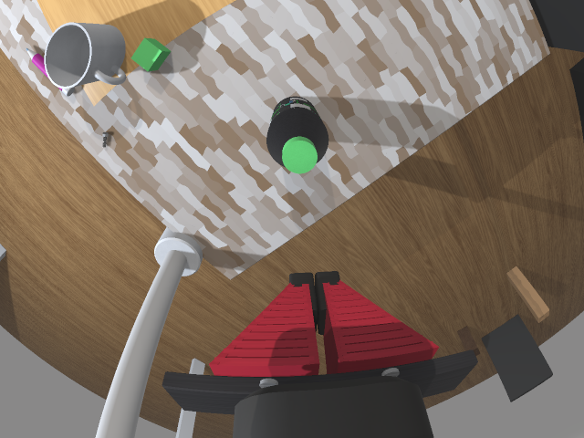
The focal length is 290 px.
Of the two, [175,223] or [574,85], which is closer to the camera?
[175,223]

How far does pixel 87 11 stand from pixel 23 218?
1.974 m

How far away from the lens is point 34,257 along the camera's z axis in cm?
158.3

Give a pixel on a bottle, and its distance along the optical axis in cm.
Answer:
(297, 129), 25.3 cm

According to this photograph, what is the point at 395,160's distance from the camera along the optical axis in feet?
1.365

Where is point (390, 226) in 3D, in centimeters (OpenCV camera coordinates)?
(52.4, 4.1, 147.3)

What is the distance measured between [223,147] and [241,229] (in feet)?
0.473

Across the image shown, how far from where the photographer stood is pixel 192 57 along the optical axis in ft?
1.089

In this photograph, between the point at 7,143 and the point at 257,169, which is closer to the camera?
the point at 257,169

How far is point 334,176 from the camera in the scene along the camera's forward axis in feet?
1.411

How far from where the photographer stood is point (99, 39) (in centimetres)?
25.0

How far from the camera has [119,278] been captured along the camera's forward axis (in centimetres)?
166.0

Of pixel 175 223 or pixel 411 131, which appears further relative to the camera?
pixel 175 223

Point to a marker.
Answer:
[40, 64]

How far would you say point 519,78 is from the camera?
102.1 cm

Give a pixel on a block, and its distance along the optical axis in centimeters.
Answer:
(151, 54), 29.6 centimeters

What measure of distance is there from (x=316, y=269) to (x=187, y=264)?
3.906ft

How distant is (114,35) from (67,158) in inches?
53.29

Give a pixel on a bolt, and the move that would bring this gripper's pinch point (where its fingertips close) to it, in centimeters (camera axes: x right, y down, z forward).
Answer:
(104,139), offset (-30.7, -15.6, 25.4)

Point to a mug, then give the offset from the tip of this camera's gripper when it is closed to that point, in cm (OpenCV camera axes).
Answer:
(75, 55), offset (-33.2, -27.3, 16.9)

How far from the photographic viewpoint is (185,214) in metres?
0.460

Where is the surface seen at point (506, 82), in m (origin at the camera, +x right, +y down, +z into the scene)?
(0.351, -0.223, 0.339)
